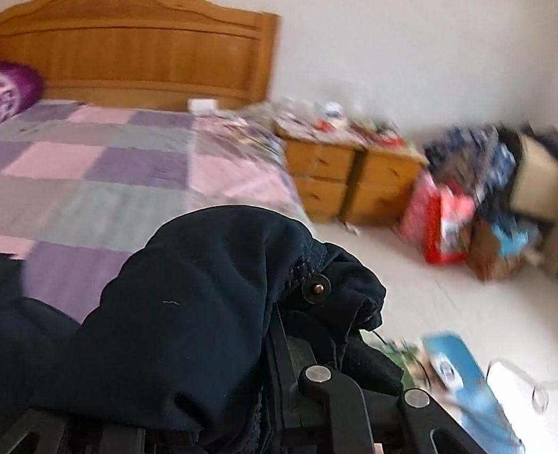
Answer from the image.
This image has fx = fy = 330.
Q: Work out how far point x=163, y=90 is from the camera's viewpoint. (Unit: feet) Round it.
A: ~5 feet
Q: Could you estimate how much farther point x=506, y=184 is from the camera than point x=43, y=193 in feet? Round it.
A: ~4 feet
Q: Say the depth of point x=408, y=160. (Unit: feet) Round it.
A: ~6 feet
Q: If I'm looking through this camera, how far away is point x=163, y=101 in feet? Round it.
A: ~5 feet
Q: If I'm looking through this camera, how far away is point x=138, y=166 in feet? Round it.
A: ~3 feet
